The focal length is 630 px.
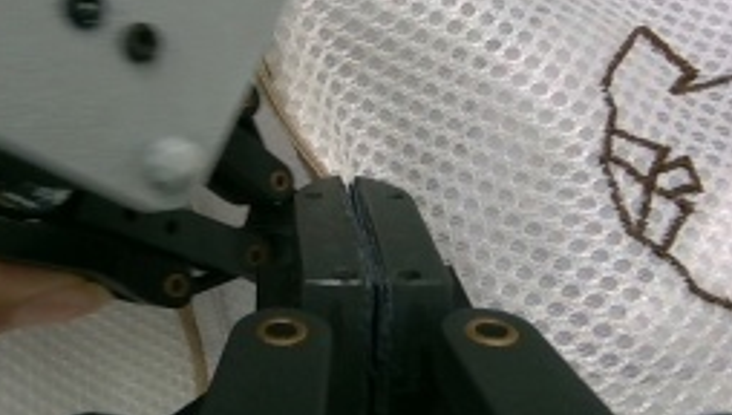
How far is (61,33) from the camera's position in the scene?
5.0cm

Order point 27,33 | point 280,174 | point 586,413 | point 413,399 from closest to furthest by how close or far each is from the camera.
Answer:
point 27,33, point 586,413, point 413,399, point 280,174

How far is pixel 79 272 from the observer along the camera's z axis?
100 millimetres

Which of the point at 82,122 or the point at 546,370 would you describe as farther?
the point at 546,370

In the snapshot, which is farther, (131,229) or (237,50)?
(131,229)

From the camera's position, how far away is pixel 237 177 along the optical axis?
14.6 cm

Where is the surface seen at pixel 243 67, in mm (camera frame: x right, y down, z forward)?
(-13, -15, 64)

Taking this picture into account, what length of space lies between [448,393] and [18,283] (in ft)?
0.23

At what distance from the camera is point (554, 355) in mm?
86

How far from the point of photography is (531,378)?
0.266 feet

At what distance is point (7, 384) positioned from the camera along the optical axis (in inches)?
6.49

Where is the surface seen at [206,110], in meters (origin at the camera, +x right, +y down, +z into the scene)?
(-0.016, -0.010, 0.060)

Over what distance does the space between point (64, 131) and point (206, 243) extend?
78 millimetres

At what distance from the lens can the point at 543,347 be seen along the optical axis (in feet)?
0.29

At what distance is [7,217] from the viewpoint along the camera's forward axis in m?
0.09

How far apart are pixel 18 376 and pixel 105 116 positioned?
0.15 meters

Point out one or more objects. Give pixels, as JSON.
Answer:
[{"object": "dark outline logo", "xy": [721, 177]}]
